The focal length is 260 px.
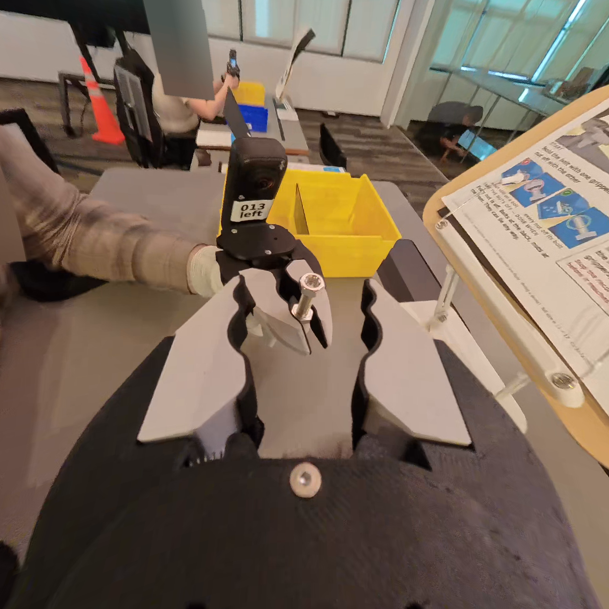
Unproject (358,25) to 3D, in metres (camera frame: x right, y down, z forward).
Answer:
(0.807, -4.181, 3.834)

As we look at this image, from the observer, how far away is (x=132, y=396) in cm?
6.9

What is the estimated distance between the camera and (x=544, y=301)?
8.85 inches

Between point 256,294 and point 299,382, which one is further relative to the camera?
point 299,382

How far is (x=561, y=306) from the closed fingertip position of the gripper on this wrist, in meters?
0.227

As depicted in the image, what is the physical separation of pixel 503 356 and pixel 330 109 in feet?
17.829

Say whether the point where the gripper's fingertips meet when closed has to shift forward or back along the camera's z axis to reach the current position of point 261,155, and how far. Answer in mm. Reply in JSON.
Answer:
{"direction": "forward", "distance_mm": 42}

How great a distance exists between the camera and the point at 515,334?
21.7 centimetres

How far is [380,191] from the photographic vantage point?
71.8cm

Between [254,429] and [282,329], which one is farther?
[254,429]

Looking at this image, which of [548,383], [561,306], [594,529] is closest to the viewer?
[548,383]

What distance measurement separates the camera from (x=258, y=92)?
2.213 metres

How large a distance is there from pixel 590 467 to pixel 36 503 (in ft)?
2.029

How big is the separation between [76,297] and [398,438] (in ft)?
1.593

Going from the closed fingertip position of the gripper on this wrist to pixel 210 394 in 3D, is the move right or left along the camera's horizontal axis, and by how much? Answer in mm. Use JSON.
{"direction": "left", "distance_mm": 26}

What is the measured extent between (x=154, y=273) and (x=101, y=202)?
13.0 cm

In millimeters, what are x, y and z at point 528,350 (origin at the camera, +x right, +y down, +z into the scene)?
(181, 37, 206)

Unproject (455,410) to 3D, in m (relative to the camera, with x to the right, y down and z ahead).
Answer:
(0.040, 0.028, 0.067)

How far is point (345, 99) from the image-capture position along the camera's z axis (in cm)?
445.8

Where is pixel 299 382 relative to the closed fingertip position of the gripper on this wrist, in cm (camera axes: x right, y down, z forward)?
(-0.7, 12.0, 19.3)

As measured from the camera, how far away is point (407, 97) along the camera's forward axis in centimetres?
430.0

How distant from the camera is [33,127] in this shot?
22.37 inches

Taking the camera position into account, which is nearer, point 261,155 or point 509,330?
point 261,155

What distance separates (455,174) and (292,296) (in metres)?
4.415

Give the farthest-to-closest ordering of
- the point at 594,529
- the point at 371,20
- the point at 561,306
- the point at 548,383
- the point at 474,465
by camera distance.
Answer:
the point at 371,20
the point at 594,529
the point at 561,306
the point at 548,383
the point at 474,465

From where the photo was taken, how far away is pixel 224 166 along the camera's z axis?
5.161 ft

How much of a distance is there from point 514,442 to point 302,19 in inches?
217.71
